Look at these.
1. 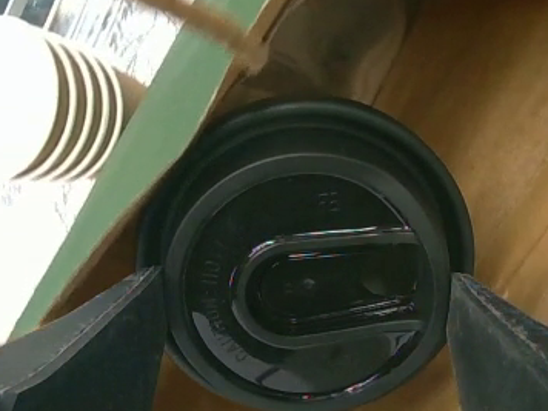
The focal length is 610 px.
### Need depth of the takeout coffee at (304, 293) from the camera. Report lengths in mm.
That's 149mm.

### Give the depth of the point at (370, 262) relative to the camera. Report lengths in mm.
The camera is 145mm from the point at (370, 262).

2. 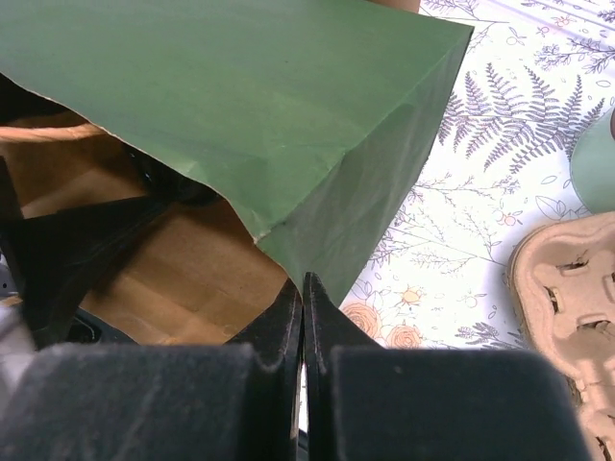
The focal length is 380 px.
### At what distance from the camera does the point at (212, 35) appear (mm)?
Looks like 153mm.

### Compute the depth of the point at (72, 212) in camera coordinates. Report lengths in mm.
I'd say 212mm.

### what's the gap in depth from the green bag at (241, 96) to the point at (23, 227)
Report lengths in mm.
64mm farther.

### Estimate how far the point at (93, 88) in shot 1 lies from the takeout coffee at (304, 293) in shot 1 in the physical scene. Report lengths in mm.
Roughly 238mm.

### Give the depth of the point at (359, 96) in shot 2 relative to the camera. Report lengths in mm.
144mm.

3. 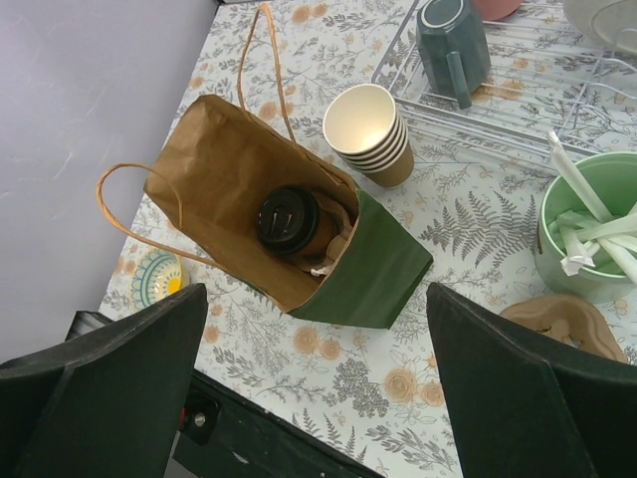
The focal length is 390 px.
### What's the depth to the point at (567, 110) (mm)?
About 481mm from the camera.

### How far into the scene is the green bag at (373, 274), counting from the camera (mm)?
Depth: 366mm.

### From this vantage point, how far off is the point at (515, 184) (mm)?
Roughly 488mm from the viewpoint.

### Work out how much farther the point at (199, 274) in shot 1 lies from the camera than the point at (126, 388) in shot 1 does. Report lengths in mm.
25mm more distance.

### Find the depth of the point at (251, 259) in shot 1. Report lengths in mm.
It's roughly 142mm from the lens.

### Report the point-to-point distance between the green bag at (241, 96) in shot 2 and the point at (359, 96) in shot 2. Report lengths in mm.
That's roughly 45mm.

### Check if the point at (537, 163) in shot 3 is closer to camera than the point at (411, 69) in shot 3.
yes

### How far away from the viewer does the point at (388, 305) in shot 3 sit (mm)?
Approximately 456mm.

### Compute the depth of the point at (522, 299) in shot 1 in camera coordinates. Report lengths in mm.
The camera is 172mm from the point at (522, 299) in shot 1.

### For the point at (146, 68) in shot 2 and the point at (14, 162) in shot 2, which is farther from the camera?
The point at (14, 162) in shot 2.

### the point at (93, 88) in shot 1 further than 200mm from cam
yes

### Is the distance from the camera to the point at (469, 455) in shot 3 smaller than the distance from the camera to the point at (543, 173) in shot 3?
yes

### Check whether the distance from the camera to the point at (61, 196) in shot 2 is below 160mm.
no

